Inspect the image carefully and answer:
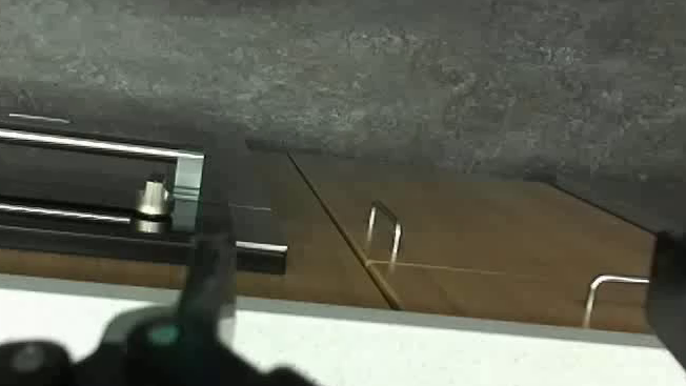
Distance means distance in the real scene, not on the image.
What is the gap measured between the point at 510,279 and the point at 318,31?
2.540 feet

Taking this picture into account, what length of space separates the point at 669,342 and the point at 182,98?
1269 mm

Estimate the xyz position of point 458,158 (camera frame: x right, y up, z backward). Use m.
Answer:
(0.217, 0.067, -1.484)

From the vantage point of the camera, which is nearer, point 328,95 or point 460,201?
point 460,201

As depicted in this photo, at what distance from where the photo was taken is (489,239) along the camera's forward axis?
0.896 meters

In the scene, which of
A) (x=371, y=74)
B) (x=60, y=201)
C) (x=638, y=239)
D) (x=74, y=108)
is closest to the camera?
(x=60, y=201)

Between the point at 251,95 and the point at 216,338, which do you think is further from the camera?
the point at 251,95

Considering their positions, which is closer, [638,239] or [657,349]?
[657,349]

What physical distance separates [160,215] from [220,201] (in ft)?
0.341

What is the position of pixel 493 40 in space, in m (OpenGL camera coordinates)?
(0.279, 0.286, -1.450)

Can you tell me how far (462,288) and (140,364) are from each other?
0.587m

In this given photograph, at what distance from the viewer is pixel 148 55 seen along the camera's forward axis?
1.334 metres

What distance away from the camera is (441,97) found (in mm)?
1453

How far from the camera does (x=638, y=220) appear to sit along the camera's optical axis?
114.6 cm

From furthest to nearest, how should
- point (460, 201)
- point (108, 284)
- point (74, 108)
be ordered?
point (74, 108) → point (460, 201) → point (108, 284)

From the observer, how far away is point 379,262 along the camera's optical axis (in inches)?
28.61

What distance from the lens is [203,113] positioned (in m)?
1.374

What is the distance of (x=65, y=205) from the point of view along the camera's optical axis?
2.182 ft

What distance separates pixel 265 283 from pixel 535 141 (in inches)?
39.55

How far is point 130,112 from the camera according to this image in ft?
4.426

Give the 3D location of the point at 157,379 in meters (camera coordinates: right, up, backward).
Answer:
(-0.026, -0.026, -0.106)

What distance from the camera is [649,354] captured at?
55.7cm

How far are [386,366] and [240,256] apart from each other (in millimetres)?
169
